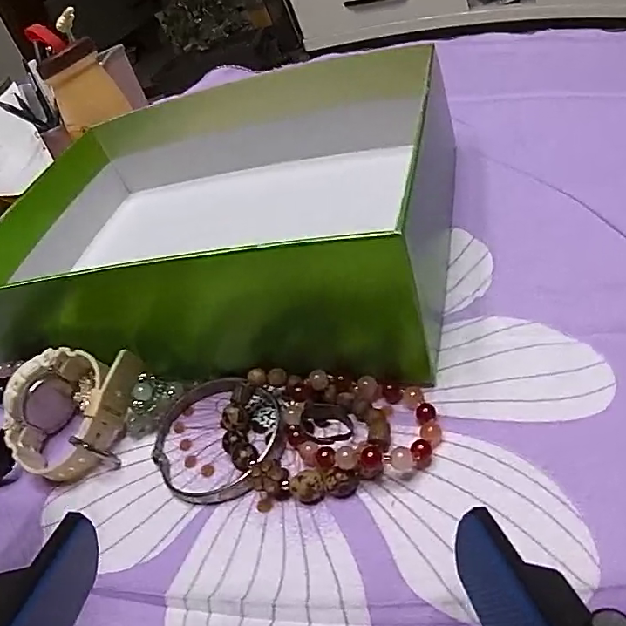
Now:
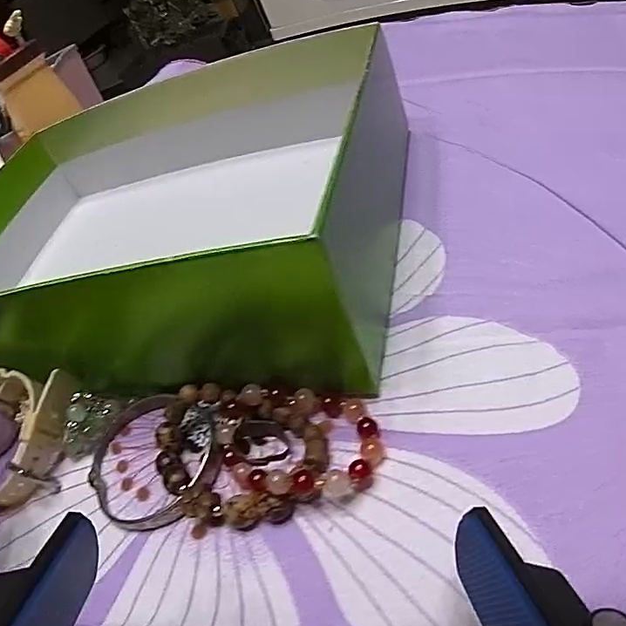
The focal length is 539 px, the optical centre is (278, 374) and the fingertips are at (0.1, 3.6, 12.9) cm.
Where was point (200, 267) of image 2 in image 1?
[270, 257]
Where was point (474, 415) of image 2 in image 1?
[522, 405]
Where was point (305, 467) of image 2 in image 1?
[371, 445]
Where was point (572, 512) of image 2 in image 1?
[610, 491]
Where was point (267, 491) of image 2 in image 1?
[334, 466]
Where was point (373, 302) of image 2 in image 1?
[431, 300]
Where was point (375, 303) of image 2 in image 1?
[432, 302]
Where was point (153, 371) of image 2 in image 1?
[217, 356]
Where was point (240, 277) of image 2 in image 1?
[308, 270]
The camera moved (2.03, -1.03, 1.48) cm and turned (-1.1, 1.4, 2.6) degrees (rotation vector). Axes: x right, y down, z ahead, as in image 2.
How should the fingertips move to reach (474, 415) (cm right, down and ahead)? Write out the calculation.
Match in image 1: (522, 405)
Lens distortion: too large to triangulate
Depth ≈ 17.4 cm
Right of the camera ≈ 6.7 cm
Down from the camera ≈ 1.4 cm
Offset = (right, down, depth) - fingertips = (6.7, 1.4, 17.4) - (0.1, 3.6, 12.9) = (6.6, -2.2, 4.5) cm
Is that point where the fingertips would close? no
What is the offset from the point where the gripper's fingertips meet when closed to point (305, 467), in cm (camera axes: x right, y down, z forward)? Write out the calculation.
Match in image 1: (371, 445)
Lens distortion: small
Corrected for the turn = (371, 445) rotated by (1.1, -1.4, -2.6) degrees = (360, 430)
Disparity in x = 360 - 305 = 55 px
Pixels from centre = 360 - 278 = 82 px
Depth = (focal length * move right - pixels from centre * move ahead) / disparity = (539 * 2.03 - 82 * 1.48) / 55 = (1094.17 - 121.36) / 55 = 972.81 / 55 = 17.7 cm
Right of the camera = (x - centre x) * depth / focal length = (305 - 278) * 17.7 / 539 = 0.9 cm
Down from the camera = (y - centre y) * depth / focal length = (467 - 374) * 17.7 / 539 = 3.1 cm
Offset = (right, down, depth) - fingertips = (0.9, 3.1, 17.7) - (0.1, 3.6, 12.9) = (0.8, -0.5, 4.8) cm
Is that point where the fingertips would close? no
